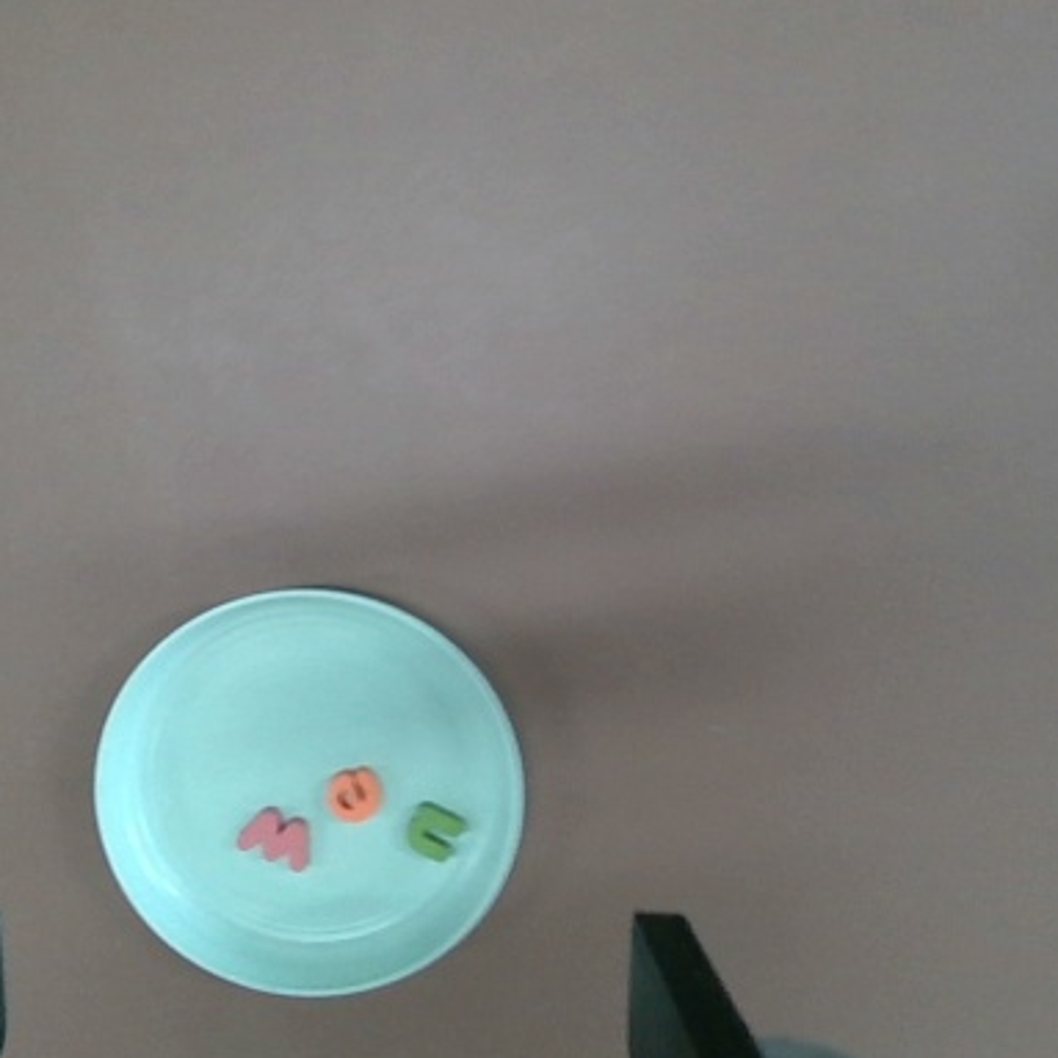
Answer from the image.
Depth estimate for the blue plate, please. [centimeters]
Answer:
That's 51.8 cm.
Does the blue plate fit in 30 cm of space side to side? (yes/no)
Answer:
yes
